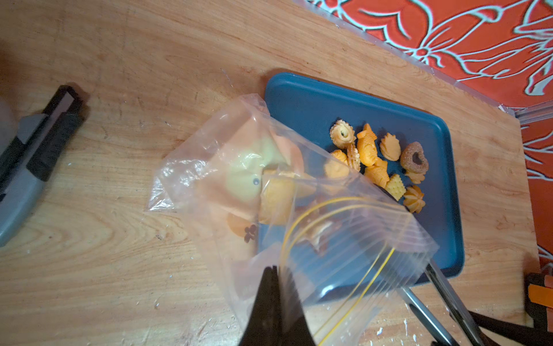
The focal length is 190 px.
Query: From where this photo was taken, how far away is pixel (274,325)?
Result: 6.4cm
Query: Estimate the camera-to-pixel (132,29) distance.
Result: 20.7cm
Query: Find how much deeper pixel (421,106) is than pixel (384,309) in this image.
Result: 10.4cm
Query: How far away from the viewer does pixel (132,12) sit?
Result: 20.9cm
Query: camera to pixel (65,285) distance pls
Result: 16.0cm
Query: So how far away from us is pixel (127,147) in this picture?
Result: 18.9cm
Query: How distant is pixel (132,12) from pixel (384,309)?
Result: 47.1cm
